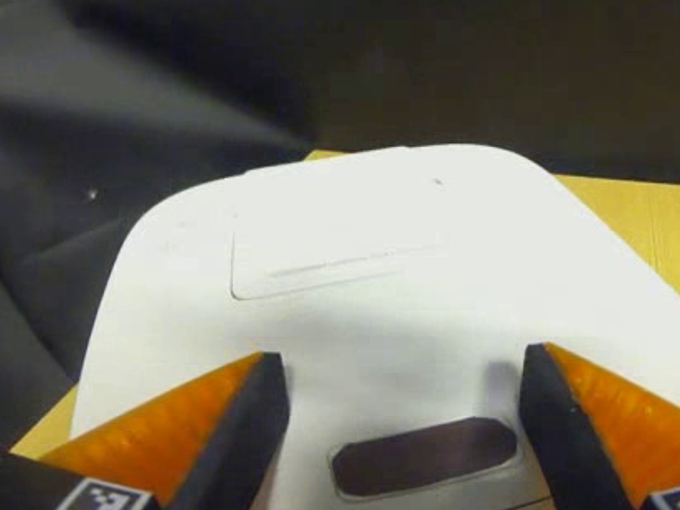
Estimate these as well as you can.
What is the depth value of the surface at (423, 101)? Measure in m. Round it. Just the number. 0.50
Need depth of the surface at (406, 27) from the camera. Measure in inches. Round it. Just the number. 17
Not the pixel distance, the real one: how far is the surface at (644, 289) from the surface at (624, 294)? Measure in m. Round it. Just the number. 0.01
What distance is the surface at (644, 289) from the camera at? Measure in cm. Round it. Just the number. 19
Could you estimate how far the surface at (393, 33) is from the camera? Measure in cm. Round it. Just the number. 44
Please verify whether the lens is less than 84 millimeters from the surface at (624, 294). no
